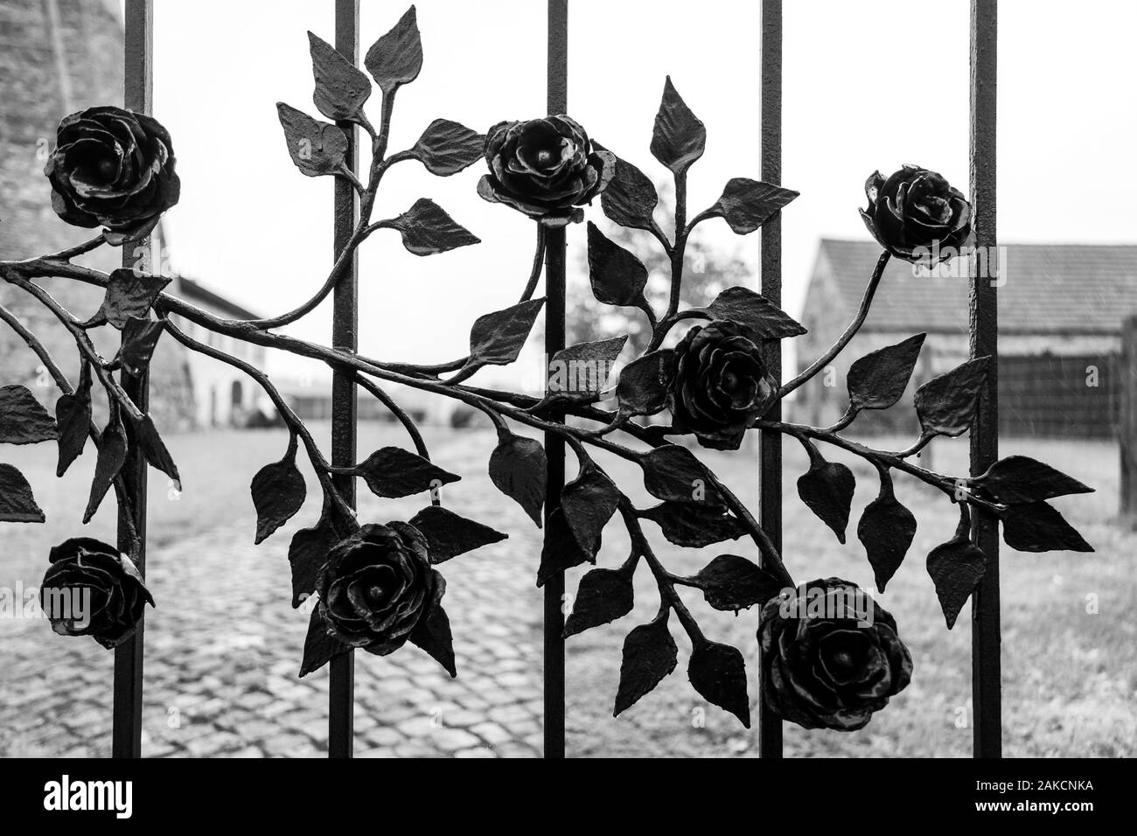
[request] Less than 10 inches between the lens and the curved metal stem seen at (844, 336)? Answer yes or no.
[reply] No
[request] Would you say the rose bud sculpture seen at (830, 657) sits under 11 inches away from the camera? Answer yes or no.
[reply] No
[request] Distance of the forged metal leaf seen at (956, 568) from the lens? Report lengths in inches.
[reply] 22.5
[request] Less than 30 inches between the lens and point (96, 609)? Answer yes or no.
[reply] Yes
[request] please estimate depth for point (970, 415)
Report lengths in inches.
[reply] 22.5
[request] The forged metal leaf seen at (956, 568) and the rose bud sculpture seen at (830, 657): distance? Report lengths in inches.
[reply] 4.4
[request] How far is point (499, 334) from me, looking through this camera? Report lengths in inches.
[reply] 22.4
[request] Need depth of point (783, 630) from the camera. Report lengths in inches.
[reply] 21.1
